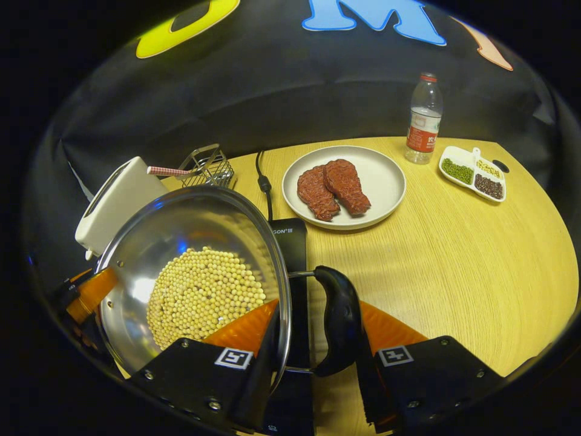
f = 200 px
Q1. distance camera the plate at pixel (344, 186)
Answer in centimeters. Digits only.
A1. 29.8

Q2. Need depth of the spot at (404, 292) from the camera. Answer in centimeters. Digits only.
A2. 19.2

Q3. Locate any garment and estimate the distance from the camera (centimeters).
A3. Not in frame.

